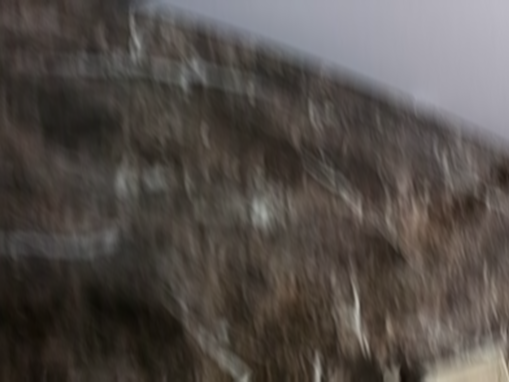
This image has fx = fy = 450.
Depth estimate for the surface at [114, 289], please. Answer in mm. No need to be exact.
266 millimeters
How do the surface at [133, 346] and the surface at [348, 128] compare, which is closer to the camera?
the surface at [133, 346]
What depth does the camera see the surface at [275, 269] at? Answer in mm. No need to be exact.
341 millimeters
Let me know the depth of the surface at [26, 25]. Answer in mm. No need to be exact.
349 millimeters
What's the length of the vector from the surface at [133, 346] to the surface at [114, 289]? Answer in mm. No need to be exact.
38 millimeters
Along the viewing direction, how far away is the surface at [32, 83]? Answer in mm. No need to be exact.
318 millimeters
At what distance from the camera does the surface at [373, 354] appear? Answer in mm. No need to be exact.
341 millimeters
